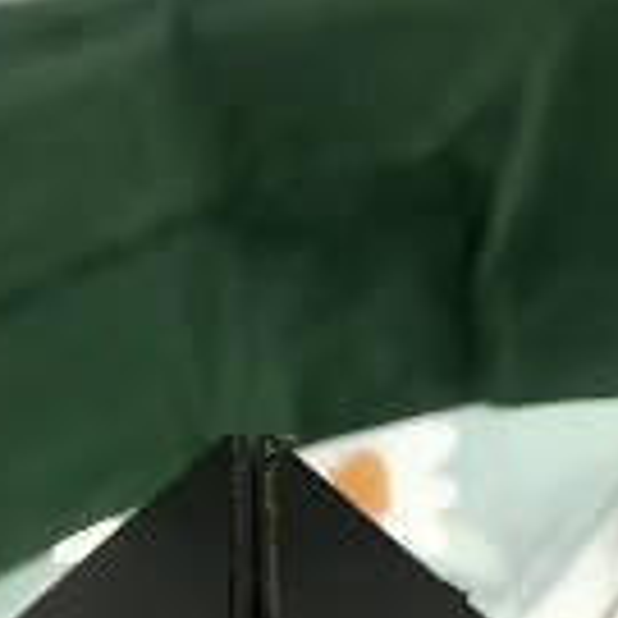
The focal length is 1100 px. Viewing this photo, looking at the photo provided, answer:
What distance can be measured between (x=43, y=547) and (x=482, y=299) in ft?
0.62

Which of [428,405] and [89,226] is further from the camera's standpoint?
[428,405]

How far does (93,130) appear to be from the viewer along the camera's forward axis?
29.7 centimetres

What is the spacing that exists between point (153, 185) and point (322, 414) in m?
0.11

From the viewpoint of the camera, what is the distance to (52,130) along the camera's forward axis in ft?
0.94

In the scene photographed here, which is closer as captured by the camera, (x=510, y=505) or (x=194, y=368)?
(x=194, y=368)

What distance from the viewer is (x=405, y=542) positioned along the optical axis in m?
0.42

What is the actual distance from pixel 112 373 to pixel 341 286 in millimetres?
96

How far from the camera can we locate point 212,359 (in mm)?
340

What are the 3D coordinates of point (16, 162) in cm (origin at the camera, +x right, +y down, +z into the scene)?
(-7.6, -3.8, 28.2)

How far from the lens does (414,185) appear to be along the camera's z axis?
39.5 centimetres

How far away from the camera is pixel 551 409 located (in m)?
0.48

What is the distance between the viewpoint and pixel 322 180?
0.36 meters

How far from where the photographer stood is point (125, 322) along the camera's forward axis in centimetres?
31.4

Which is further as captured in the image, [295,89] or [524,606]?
[524,606]

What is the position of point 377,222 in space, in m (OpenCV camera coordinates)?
(0.024, -0.030, 0.385)

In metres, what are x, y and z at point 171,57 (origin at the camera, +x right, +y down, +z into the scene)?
(-0.039, -0.072, 0.312)

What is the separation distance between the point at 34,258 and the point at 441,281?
0.567ft

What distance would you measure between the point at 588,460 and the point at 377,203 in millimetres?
196

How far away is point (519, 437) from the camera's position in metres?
0.47

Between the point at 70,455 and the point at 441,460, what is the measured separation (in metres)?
0.17
